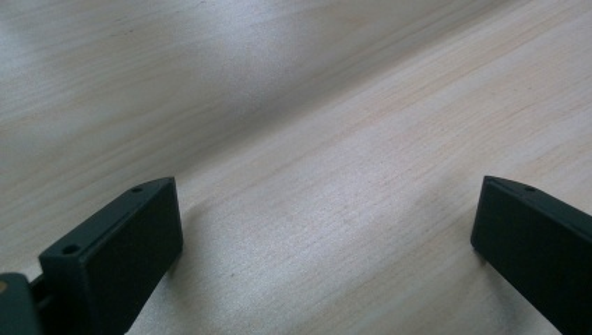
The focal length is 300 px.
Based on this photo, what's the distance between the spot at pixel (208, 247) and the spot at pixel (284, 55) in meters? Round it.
Approximately 0.10 m
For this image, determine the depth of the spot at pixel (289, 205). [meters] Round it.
Approximately 0.11 m
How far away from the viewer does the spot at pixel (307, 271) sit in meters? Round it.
Approximately 0.10 m
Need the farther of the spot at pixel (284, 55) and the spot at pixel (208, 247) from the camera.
The spot at pixel (284, 55)
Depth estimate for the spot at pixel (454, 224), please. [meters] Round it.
Approximately 0.11 m
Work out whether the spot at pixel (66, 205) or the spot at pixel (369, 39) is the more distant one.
The spot at pixel (369, 39)
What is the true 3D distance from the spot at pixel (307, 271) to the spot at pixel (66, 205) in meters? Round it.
Approximately 0.09 m
